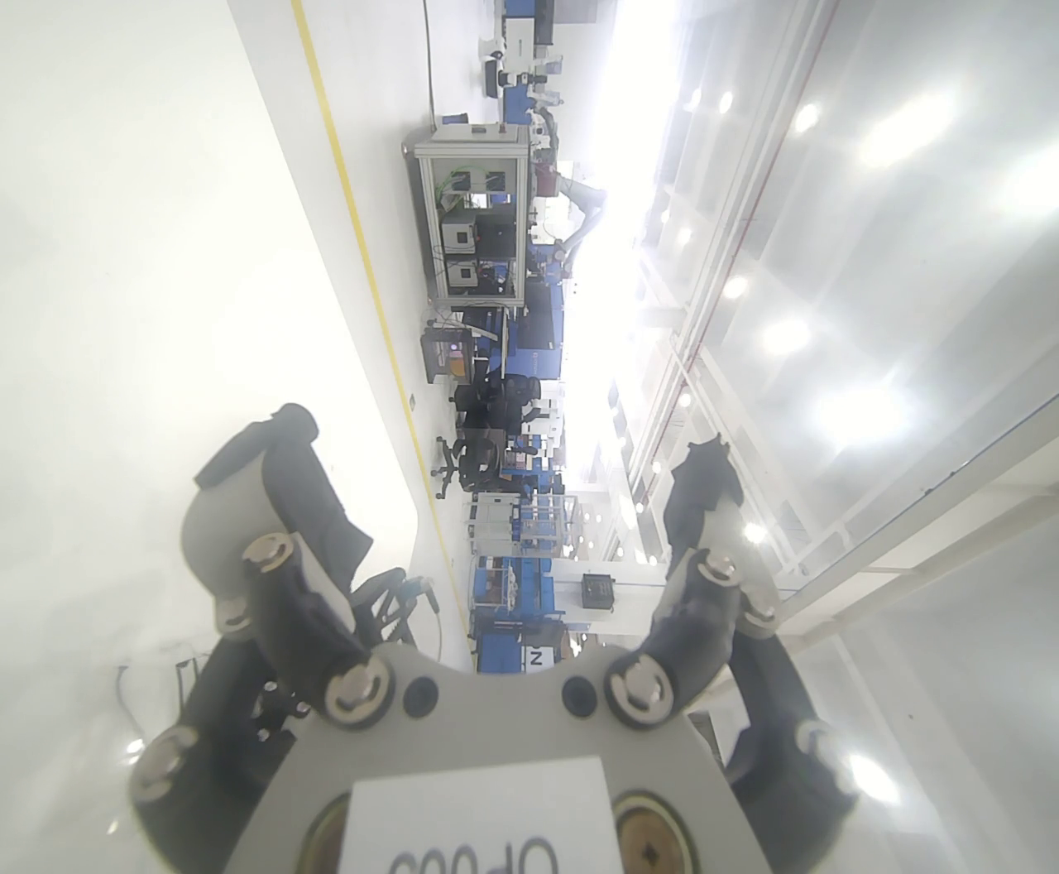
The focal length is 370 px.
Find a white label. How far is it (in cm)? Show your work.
Location: (505, 818)
Endpoints: (349, 815), (611, 815)
Apparent size = 611 - 349 = 262 px
Real size ~ 3.9 cm
Depth = focal length * real size / apparent size = 370 * 3.9 / 262 = 5.5 cm
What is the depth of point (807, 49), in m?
3.962
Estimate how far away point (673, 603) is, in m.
0.086
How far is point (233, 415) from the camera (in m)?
0.341
